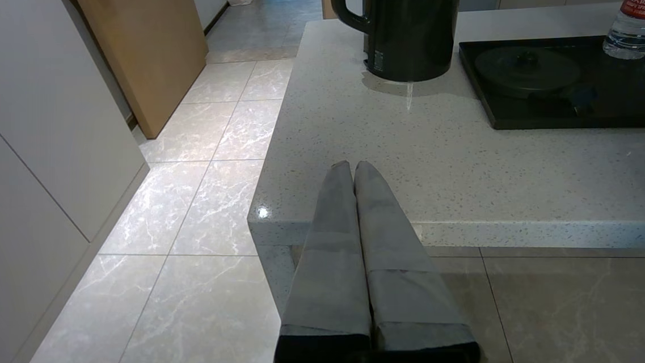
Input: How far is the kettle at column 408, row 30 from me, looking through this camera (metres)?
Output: 0.521 m
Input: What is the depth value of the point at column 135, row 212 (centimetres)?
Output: 164.0 cm
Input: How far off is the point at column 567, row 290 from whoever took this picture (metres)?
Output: 1.126 m
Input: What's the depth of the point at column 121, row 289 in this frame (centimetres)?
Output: 135.5 cm
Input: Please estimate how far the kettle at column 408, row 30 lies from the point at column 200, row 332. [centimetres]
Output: 114.2 cm
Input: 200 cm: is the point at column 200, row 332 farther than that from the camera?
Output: No
